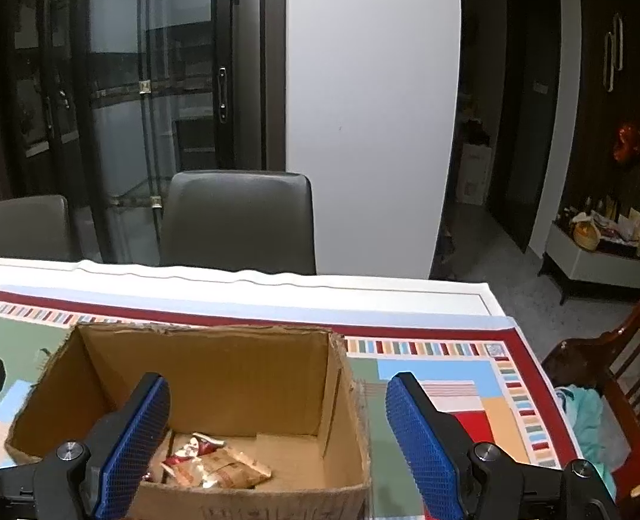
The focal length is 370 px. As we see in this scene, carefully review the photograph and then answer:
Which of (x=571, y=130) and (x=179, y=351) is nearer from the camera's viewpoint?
(x=179, y=351)

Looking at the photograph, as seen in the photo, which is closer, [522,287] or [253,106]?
[253,106]

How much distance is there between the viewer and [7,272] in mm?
604

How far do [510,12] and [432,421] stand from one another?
139.86 inches

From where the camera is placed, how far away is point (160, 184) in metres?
1.47

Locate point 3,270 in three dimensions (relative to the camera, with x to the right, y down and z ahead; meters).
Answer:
(-0.712, 0.015, 0.607)

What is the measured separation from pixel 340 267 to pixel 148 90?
107.1 cm

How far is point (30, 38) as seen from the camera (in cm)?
125.8

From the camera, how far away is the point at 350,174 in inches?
51.10

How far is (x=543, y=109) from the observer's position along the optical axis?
2217mm

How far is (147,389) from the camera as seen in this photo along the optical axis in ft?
0.30

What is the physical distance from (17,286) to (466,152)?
342.9 cm

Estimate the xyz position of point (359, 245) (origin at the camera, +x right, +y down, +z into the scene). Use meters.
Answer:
(0.155, -0.056, 1.428)

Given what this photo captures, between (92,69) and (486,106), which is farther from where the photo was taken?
(486,106)

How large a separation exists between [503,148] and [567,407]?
2.94 m

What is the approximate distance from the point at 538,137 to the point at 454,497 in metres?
2.98

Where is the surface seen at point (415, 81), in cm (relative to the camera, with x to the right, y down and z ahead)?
(33.9, -60.9, 112.6)

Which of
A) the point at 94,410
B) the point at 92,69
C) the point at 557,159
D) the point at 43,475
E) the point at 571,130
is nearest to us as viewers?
the point at 43,475

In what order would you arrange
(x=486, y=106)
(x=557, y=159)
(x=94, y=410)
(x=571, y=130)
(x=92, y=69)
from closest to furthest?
(x=94, y=410) → (x=92, y=69) → (x=571, y=130) → (x=557, y=159) → (x=486, y=106)

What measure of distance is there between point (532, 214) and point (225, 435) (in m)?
2.77

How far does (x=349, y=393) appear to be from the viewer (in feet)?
0.79

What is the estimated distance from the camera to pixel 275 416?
33.5cm

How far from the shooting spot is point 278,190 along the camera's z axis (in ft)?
2.81
